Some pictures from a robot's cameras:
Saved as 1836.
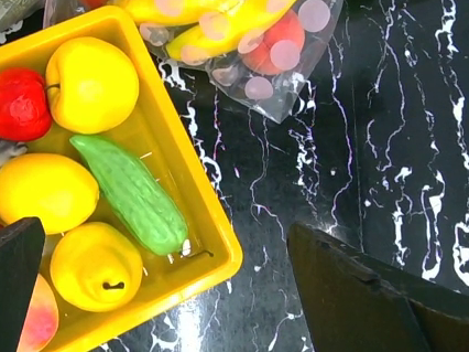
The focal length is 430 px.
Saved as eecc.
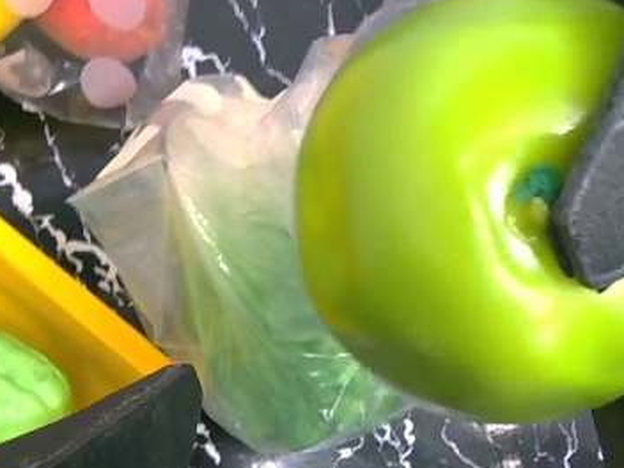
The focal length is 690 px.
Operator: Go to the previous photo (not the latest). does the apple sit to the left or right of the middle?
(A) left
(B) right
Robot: (A)
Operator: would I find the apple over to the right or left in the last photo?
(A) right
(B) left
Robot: (A)
